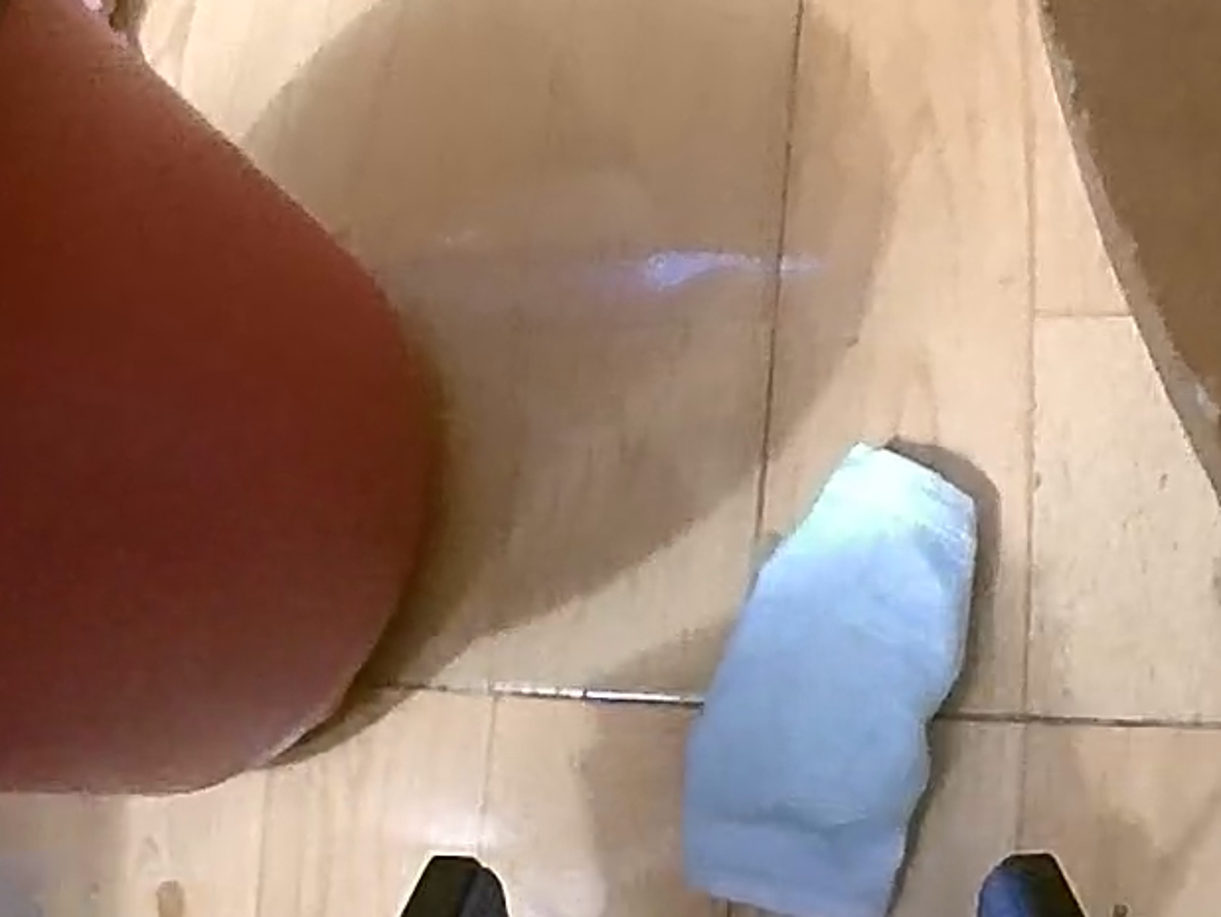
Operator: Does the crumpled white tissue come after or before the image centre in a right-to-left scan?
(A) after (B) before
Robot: (B) before
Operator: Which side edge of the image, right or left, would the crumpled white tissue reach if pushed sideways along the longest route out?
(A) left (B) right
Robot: (A) left
